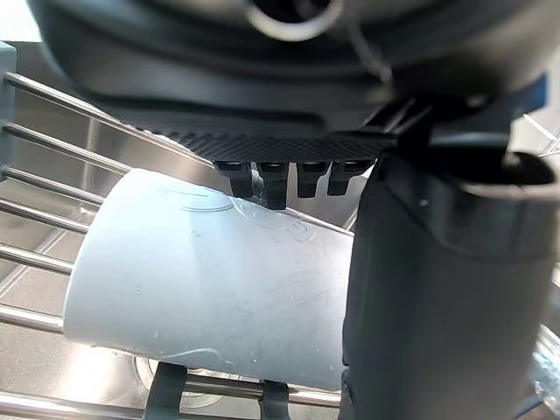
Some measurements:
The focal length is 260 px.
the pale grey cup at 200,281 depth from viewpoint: 9.1 cm
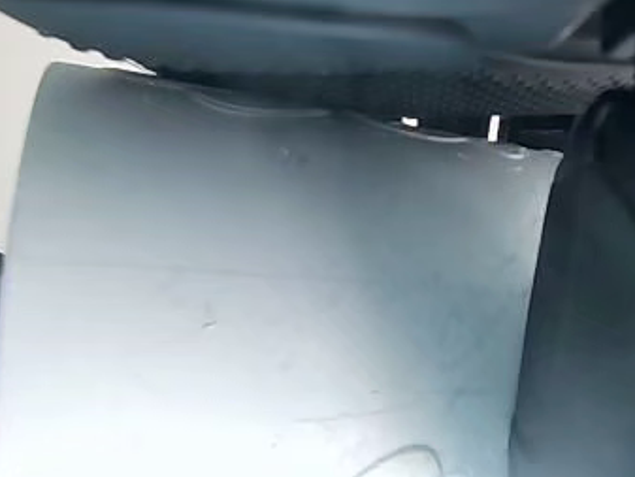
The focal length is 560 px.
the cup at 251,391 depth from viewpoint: 7.1 cm
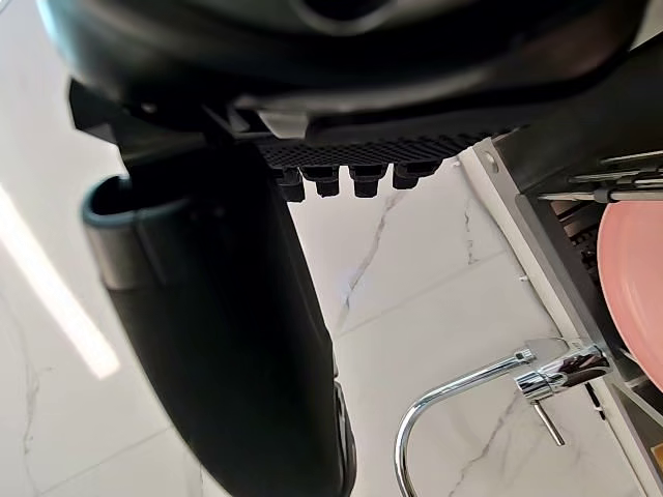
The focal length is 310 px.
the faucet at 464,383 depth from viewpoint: 44.3 cm
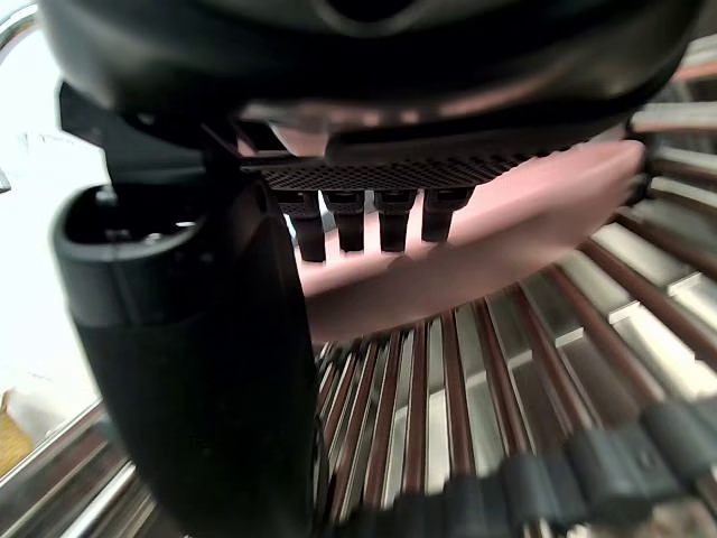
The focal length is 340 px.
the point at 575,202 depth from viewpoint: 14.0 cm
